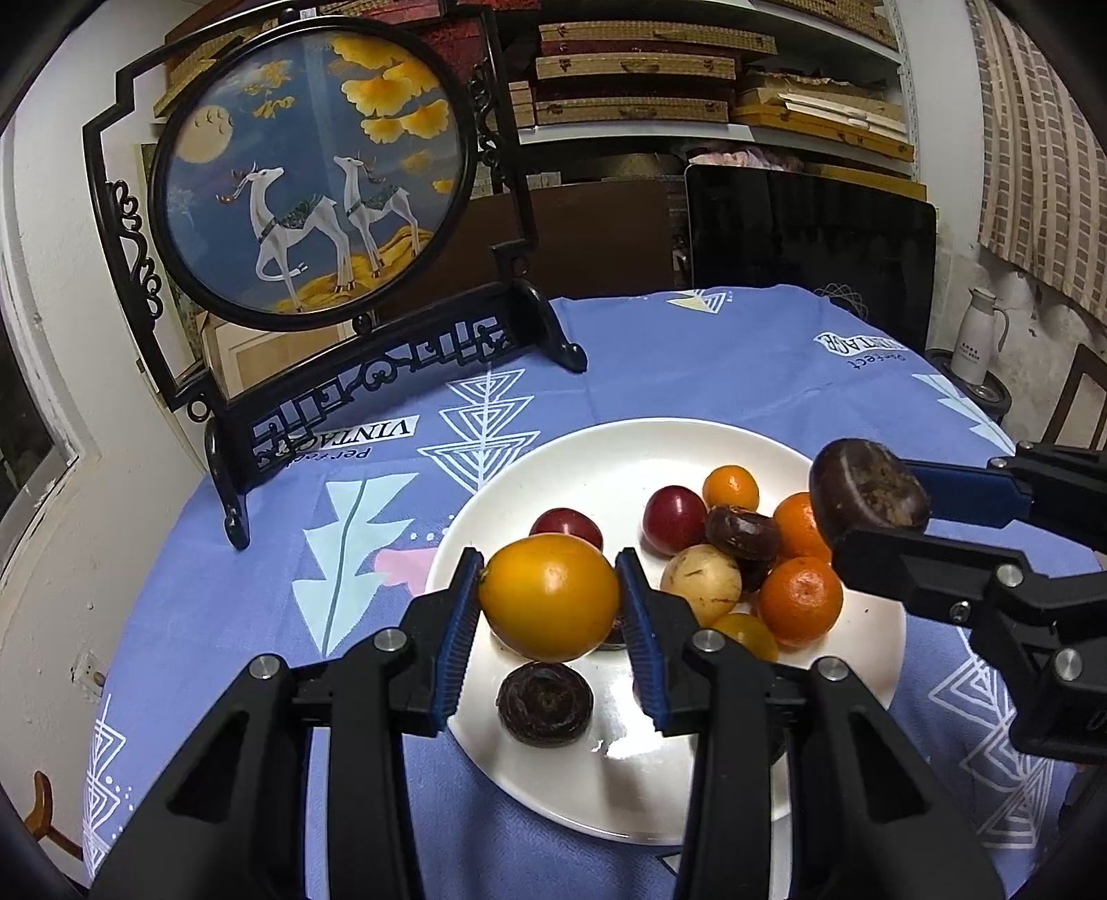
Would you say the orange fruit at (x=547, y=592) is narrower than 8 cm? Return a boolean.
True
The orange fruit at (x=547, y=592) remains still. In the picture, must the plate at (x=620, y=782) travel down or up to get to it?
Up.
